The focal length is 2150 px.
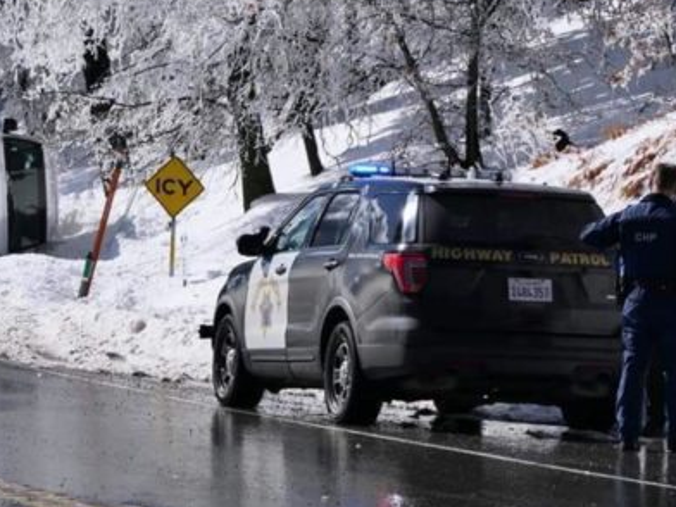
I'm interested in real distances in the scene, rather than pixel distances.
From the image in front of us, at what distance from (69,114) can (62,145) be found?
6.44 ft

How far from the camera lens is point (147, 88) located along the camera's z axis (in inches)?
1250

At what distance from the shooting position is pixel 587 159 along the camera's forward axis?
86.1 feet

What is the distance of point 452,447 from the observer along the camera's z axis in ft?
44.1

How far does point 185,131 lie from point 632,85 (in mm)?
8589

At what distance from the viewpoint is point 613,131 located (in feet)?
88.7

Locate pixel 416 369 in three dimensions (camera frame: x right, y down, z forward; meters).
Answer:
(0.52, 0.77, 14.26)

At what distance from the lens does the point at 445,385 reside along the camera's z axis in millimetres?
14339

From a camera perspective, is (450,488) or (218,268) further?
(218,268)

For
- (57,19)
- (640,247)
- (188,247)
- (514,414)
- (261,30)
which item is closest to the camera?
(640,247)

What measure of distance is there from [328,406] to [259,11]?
35.5 feet

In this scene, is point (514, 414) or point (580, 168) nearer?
point (514, 414)

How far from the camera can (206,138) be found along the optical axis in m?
31.1

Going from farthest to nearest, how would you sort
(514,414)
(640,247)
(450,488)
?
(514,414) > (640,247) > (450,488)

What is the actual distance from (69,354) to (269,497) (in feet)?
40.3

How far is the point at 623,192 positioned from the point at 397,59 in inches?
136

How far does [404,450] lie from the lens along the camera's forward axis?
518 inches

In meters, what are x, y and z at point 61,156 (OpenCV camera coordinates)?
(-6.09, -2.14, 47.43)

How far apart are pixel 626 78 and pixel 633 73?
2500 millimetres

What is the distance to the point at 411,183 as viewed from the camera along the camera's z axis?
1488 cm

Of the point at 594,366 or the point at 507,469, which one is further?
the point at 594,366

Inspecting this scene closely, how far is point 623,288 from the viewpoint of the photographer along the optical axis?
44.9 ft

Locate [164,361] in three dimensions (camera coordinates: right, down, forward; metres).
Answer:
(-1.73, 1.07, 21.48)
